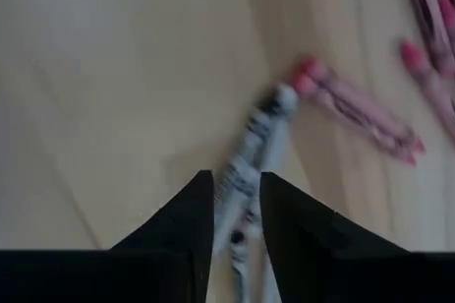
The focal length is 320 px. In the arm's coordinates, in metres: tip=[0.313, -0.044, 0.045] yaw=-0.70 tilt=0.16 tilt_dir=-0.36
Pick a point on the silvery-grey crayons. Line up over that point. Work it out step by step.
Silvery-grey crayons: pixel (251, 150)
Where the gripper would land: (212, 133)
Offset right in the image ≈ 0.018 m
Offset up in the image ≈ -0.008 m
Image right, in the arm's axes = (cos(yaw), sin(yaw)) = (cos(-0.70), sin(-0.70)) = (0.765, -0.644)
Image up, in the arm's axes = (-sin(yaw), cos(yaw)) = (0.644, 0.765)
Move = offset right × image right + offset up × image up = 0.018 × (0.765, -0.644) + (-0.008) × (0.644, 0.765) = (0.009, -0.018) m
Goal = tip + move = (0.313, -0.044) + (0.009, -0.018) = (0.322, -0.062) m
Distance to move = √(0.009² + (-0.018)²) = 0.02012 m
Lined up to begin with (within 0.02 m)? 0.02012 ≥ 0.02, so no
